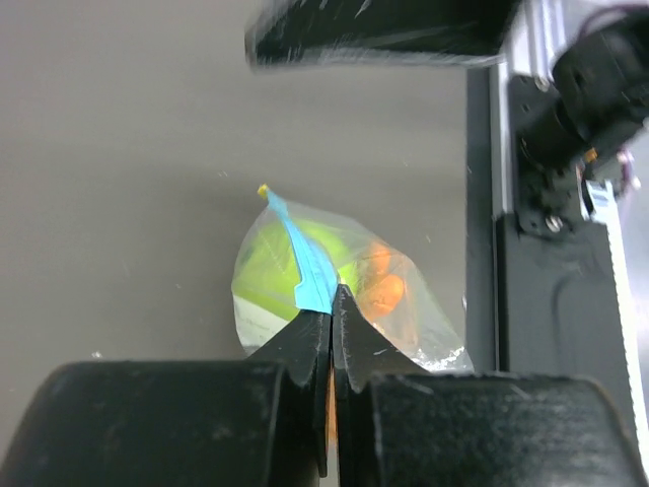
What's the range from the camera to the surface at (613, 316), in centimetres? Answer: 37.6 centimetres
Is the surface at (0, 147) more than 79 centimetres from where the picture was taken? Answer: no
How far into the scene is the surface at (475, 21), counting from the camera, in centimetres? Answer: 12.9 centimetres
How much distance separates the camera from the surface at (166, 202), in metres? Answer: 0.352 metres
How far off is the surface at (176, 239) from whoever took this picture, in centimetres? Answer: 34.3 centimetres
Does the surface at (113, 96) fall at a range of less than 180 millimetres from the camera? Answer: no
